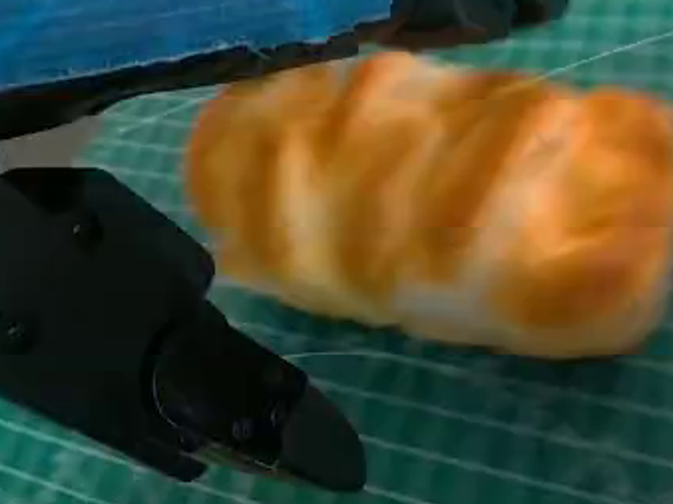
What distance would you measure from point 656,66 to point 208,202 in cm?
12.0

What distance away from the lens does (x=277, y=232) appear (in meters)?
0.164

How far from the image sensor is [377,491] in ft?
0.555

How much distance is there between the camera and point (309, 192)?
0.159 metres

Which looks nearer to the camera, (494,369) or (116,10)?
(116,10)

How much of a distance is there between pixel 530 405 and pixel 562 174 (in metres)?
0.053

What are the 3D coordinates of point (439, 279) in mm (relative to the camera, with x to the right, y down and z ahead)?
(19, 5, 148)

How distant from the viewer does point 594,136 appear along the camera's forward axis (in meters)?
0.142

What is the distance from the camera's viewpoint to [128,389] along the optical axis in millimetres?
89

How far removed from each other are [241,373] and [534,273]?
62mm

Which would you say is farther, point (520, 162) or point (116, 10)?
point (520, 162)

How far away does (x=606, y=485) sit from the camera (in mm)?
154

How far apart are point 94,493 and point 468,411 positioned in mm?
90

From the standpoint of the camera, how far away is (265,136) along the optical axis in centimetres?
16.4

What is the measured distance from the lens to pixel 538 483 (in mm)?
159

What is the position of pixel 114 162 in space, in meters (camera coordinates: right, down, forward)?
(-0.069, -0.028, 0.246)

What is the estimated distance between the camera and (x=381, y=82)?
160 mm

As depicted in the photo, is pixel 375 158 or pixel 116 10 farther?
pixel 375 158

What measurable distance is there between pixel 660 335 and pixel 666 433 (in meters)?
0.021

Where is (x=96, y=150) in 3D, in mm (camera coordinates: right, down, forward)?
(-76, -33, 251)

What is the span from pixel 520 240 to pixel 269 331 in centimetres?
7.9
